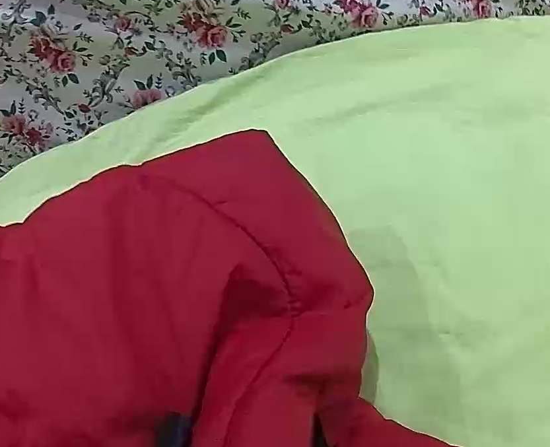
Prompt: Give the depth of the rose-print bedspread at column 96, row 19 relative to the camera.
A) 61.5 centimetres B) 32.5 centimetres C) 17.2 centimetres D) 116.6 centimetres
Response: B

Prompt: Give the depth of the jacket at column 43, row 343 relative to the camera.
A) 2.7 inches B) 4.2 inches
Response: B

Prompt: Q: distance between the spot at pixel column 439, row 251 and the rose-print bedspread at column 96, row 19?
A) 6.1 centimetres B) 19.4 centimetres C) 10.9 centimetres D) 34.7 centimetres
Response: D

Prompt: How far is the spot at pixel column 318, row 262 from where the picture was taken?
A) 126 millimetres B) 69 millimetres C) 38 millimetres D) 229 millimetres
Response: A

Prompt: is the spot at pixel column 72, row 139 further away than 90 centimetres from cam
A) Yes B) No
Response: B

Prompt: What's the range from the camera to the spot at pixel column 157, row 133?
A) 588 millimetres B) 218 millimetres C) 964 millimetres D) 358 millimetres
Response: D

